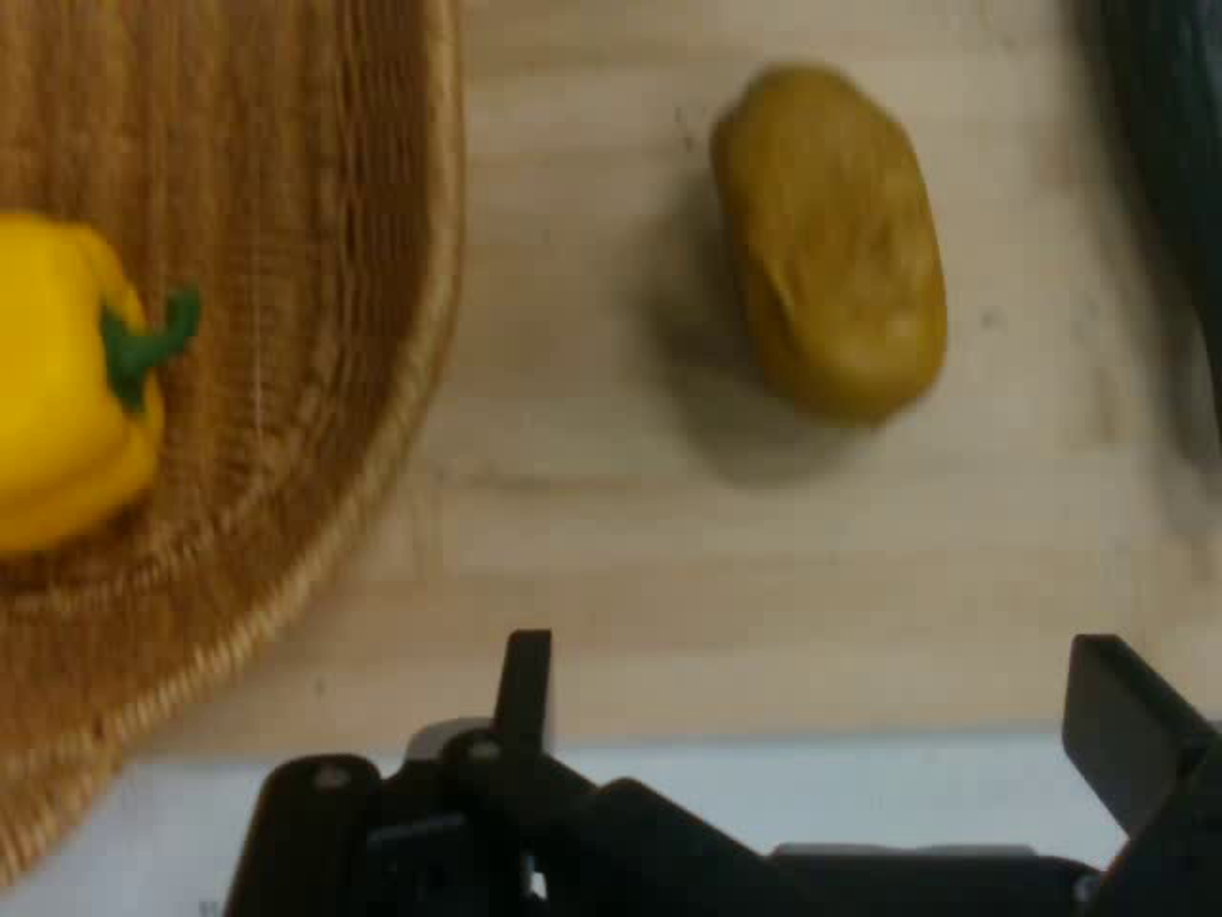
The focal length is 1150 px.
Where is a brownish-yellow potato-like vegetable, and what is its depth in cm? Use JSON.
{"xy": [825, 201], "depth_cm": 27.6}
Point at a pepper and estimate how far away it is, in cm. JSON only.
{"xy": [83, 411], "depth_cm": 26.8}
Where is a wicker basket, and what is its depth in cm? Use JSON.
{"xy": [260, 151], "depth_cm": 33.8}
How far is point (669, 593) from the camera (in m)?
0.318
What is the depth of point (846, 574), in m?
0.316
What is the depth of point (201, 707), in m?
0.320
